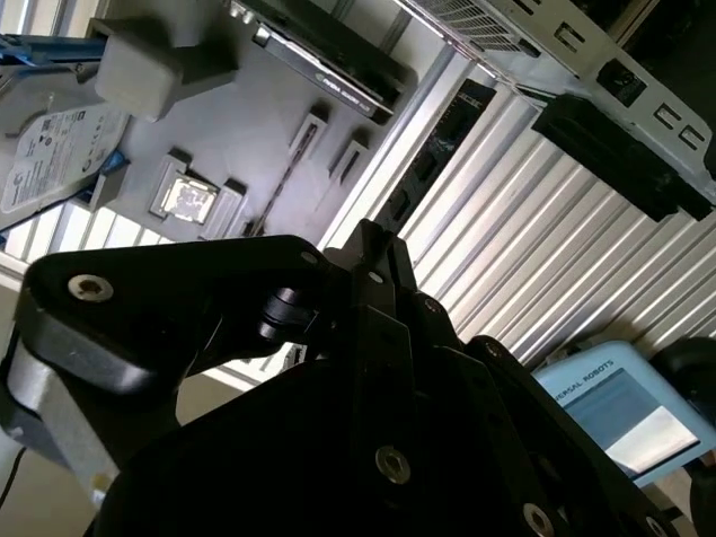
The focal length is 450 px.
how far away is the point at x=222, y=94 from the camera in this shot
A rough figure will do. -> 0.32 m
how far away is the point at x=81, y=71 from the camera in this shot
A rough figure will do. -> 0.24 m
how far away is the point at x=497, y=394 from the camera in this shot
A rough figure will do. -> 0.09 m
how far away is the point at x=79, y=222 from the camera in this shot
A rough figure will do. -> 0.37 m
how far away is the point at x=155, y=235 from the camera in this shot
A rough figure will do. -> 0.38 m
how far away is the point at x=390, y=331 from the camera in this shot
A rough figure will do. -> 0.09 m
